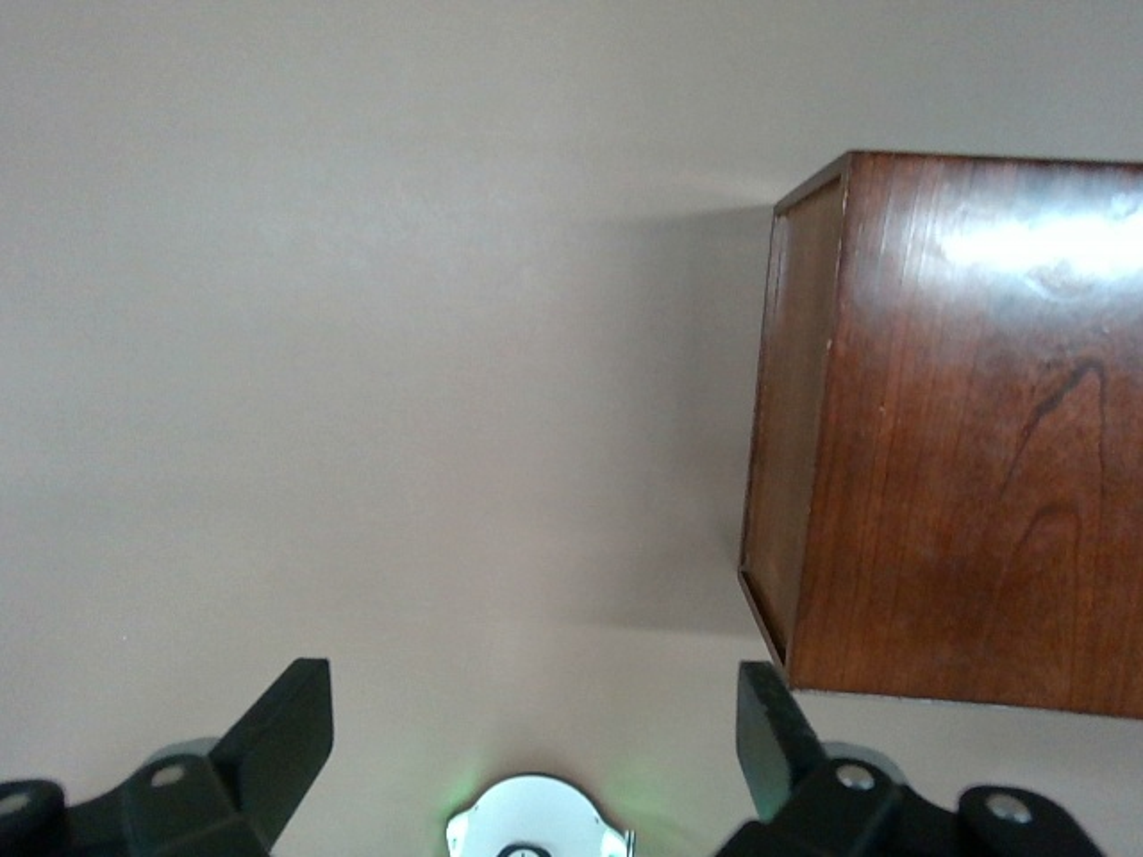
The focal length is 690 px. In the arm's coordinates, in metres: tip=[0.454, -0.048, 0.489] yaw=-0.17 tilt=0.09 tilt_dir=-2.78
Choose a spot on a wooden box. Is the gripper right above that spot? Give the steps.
Wooden box: at (956, 431)
Going straight down, the gripper lands at: (605, 433)
Error right in the picture ≈ 0.223 m
Error up in the picture ≈ 0.025 m
Picture right, in the arm's axes = (cos(yaw), sin(yaw)) = (cos(-0.17), sin(-0.17)) = (0.986, -0.169)
Picture up, in the arm's axes = (-sin(yaw), cos(yaw)) = (0.169, 0.986)
Move = error right · picture right + error up · picture up = 0.223 · (0.986, -0.169) + 0.025 · (0.169, 0.986) = (0.224, -0.013) m
Goal = tip + move = (0.454, -0.048) + (0.224, -0.013) = (0.678, -0.061) m
Length of the move = √(0.224² + (-0.013)²) = 0.224 m
Lined up (within 0.02 m)? 0.224 ≥ 0.02, so no
